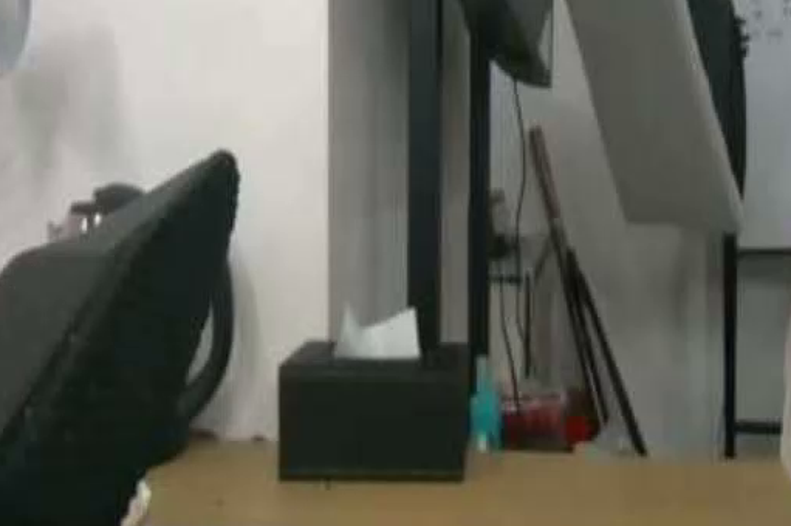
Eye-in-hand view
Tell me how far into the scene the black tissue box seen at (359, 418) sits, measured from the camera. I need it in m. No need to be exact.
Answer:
From the viewpoint of this photo, the black tissue box seen at (359, 418) is 0.81 m away.
